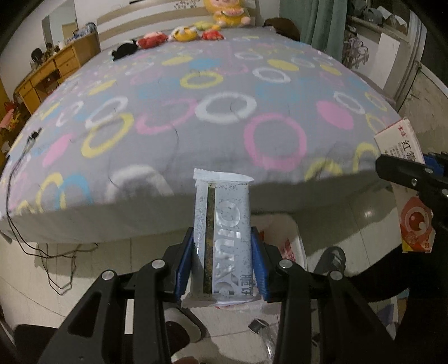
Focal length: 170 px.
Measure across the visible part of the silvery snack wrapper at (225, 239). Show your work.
Actual size ≈ 3.6 cm
Edge pixels: (193, 237), (250, 242)
Size in the image = √((250 - 193)² + (242 - 237)²) = 57 px
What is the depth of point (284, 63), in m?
0.443
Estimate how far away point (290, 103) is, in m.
0.284
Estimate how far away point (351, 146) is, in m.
0.234
